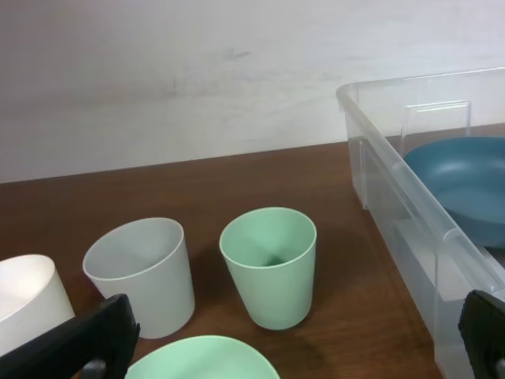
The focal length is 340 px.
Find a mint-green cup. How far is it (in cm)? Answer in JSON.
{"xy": [269, 237], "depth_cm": 31.5}
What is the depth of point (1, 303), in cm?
27.2
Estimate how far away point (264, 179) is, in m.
0.535
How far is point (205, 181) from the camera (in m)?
0.547
